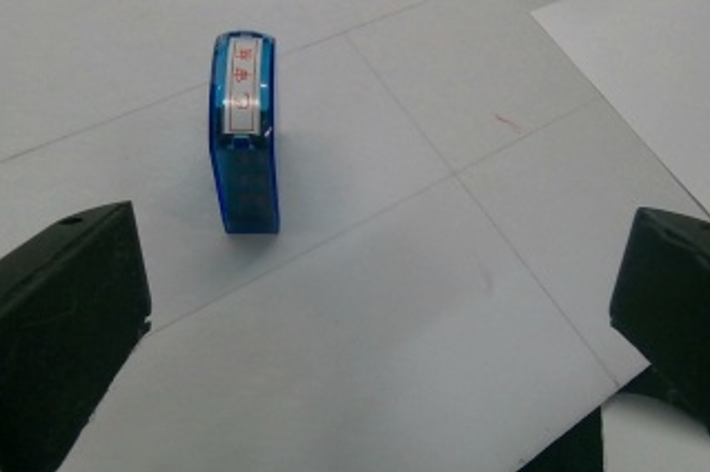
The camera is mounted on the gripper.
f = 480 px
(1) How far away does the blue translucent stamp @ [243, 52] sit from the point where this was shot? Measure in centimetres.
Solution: 14.9 cm
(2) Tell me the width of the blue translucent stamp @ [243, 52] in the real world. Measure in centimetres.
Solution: 1.9 cm
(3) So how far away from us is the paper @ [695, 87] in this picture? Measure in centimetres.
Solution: 24.7 cm
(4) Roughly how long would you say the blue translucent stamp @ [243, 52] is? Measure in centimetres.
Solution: 6.8 cm
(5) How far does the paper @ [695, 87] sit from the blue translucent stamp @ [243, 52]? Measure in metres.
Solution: 0.234 m
